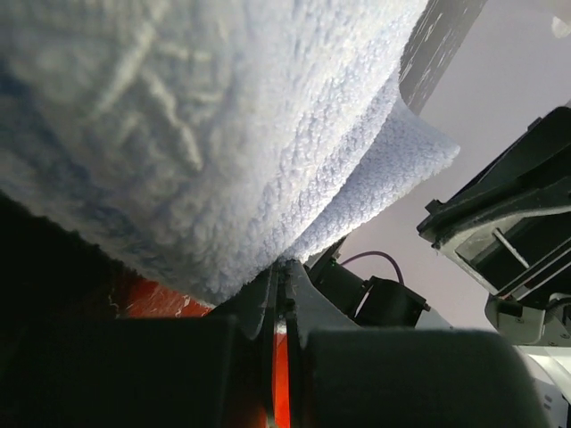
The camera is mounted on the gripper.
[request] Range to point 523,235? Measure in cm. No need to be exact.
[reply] Roughly 19 cm from the viewpoint.
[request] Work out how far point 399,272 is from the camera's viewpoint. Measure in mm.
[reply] I'd estimate 792 mm.
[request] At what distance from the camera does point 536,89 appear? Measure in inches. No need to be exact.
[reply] Approximately 23 in.
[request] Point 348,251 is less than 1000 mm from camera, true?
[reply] Yes
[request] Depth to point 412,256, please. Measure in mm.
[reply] Depth: 765 mm.
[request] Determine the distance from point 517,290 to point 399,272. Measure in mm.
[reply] Straight line: 612 mm.
